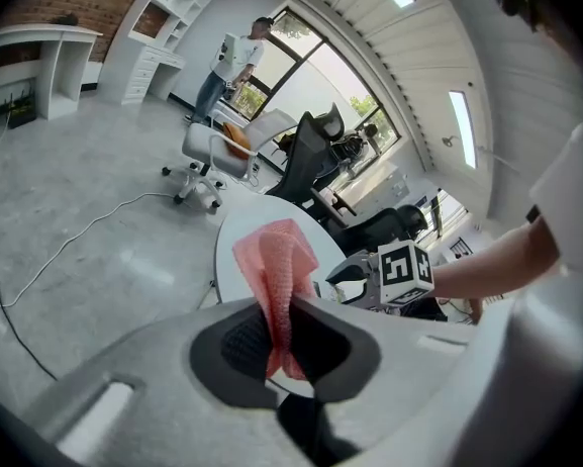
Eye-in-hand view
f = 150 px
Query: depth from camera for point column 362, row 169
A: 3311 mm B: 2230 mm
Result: A
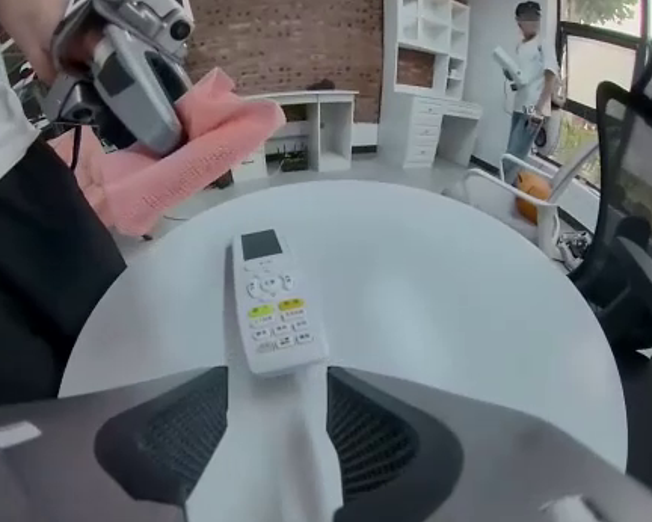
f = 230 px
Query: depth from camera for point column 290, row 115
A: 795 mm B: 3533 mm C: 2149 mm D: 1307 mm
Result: C
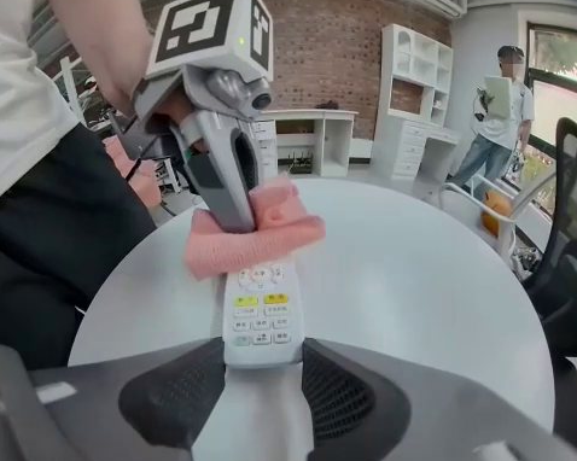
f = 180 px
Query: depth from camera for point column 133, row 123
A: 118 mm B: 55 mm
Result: A
